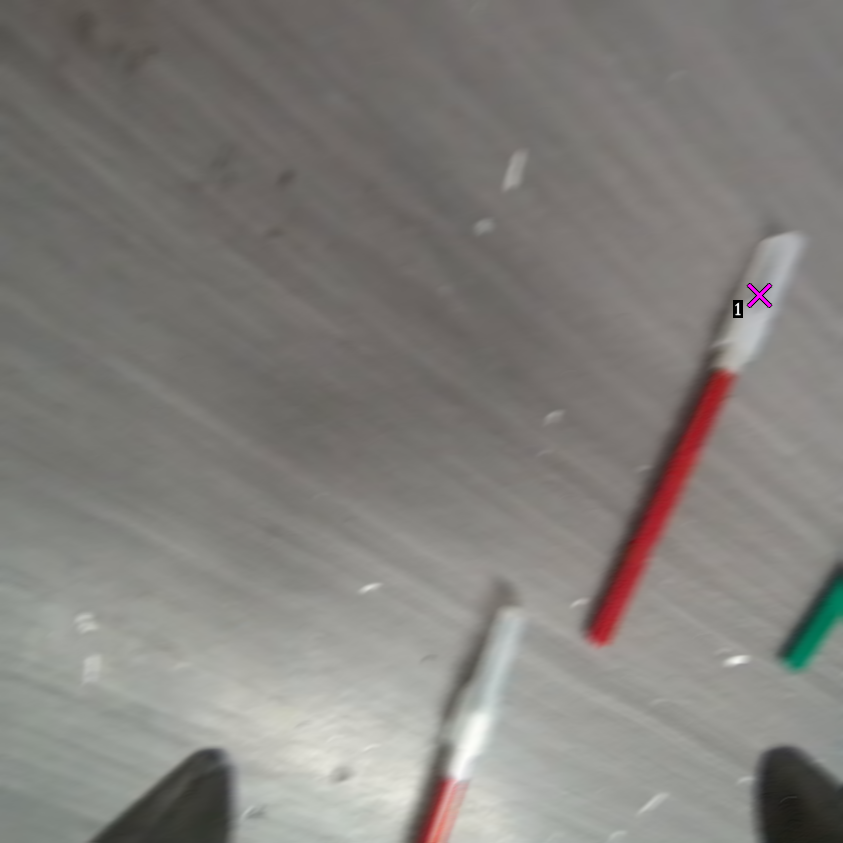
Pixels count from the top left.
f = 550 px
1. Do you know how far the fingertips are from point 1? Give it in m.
0.167
